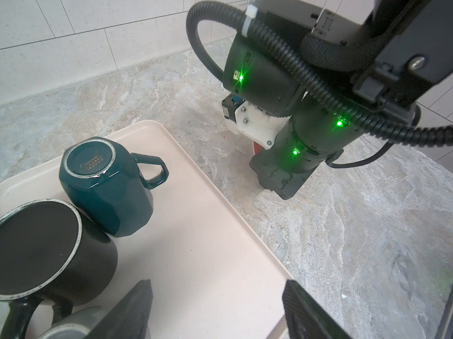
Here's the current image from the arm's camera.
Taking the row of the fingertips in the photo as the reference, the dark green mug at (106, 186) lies above it.
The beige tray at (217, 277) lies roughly 166mm from the fingertips.
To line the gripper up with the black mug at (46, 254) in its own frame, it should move 142mm to the left and 35mm down.
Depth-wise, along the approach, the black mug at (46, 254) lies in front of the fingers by 50mm.
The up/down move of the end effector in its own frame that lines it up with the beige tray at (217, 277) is 130mm down.
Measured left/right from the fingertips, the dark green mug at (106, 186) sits 107mm to the left.
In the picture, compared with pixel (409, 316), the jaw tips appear higher.
